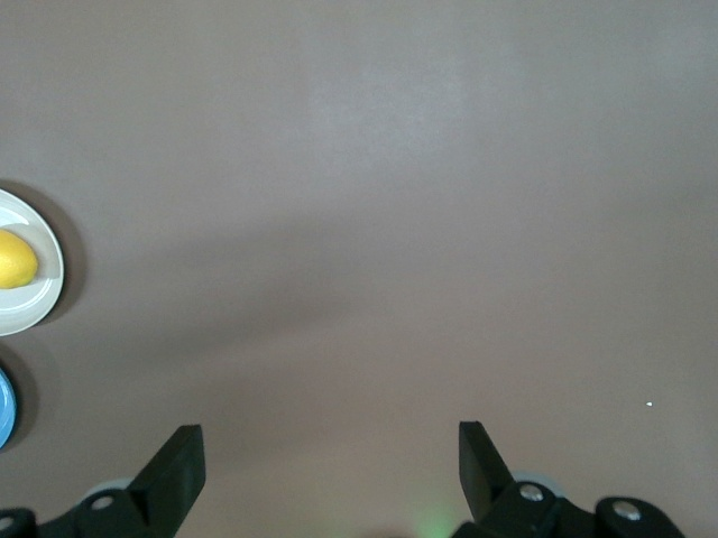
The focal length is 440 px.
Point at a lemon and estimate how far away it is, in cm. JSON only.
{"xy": [18, 260], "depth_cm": 52.5}
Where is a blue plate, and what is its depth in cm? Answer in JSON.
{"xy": [6, 391], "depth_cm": 59.0}
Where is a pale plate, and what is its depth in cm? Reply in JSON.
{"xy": [28, 303], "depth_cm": 56.7}
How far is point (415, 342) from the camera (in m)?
0.635
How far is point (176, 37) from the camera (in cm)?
52.4
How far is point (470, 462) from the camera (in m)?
0.132
